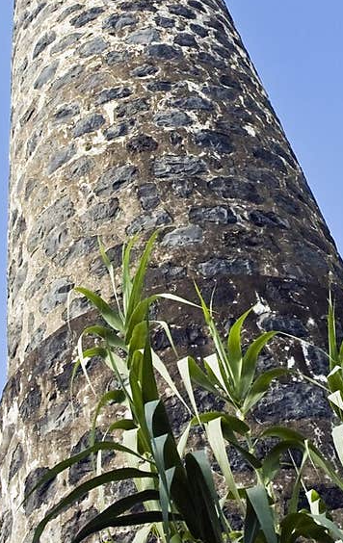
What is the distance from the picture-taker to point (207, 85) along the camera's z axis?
3909 mm

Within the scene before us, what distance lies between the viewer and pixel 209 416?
1753 mm

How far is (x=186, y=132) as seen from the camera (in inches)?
142

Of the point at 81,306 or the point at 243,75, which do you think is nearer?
the point at 81,306

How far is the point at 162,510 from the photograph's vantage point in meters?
1.36

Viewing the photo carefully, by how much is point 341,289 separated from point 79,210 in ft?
3.17

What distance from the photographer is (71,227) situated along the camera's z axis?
3472mm

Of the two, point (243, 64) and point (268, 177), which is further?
point (243, 64)

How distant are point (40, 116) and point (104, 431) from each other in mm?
1737

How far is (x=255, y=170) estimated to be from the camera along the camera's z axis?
3584 millimetres

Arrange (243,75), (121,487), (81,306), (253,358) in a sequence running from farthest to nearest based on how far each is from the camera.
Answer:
(243,75), (81,306), (121,487), (253,358)

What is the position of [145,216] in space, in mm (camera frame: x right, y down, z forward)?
(-89, -189, 3316)

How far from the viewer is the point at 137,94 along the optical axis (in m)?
3.79

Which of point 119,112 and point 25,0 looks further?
point 25,0

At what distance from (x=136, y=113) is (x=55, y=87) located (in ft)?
1.82

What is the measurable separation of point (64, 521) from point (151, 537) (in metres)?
0.31

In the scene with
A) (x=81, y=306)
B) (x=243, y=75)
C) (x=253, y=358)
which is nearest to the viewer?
(x=253, y=358)

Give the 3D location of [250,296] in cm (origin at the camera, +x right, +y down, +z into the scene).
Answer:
(25, 8, 304)

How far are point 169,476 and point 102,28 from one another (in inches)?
120

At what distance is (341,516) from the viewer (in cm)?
251

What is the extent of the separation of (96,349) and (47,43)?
263 cm

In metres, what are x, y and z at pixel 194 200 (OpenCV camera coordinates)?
(0.08, -0.24, 3.34)

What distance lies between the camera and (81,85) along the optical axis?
13.0ft
